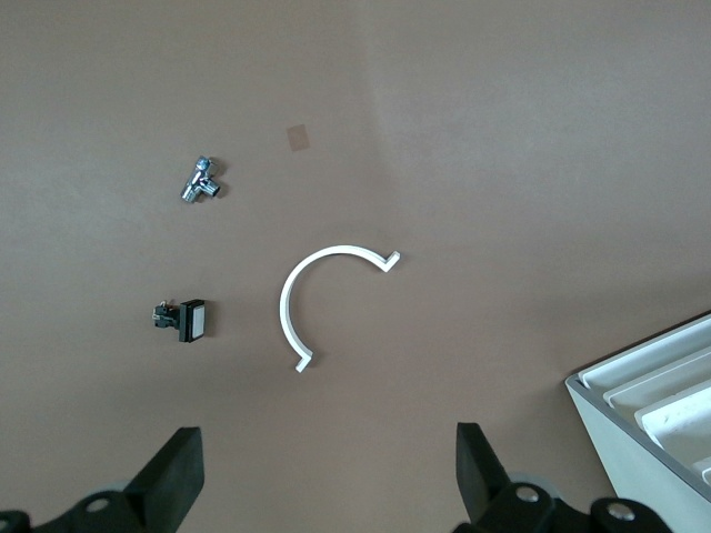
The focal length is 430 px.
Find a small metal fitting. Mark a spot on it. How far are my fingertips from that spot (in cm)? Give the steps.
Where the fingertips would meet: at (331, 434), depth ≈ 16.4 cm
Small metal fitting: at (201, 182), depth ≈ 53.1 cm
Ahead = object depth − fingertip depth = 53.1 − 16.4 = 36.7 cm
Right of the fingertips ≈ -18.4 cm
Down from the fingertips ≈ -17.2 cm
Total distance = √(ahead² + right² + down²) = √(36.7² + (-18.4)² + (-17.2)²) = 44.5 cm
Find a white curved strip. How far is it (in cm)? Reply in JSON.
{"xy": [383, 263], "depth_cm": 54.1}
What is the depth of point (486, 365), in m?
0.57
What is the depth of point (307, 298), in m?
0.56
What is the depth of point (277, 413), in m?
0.59
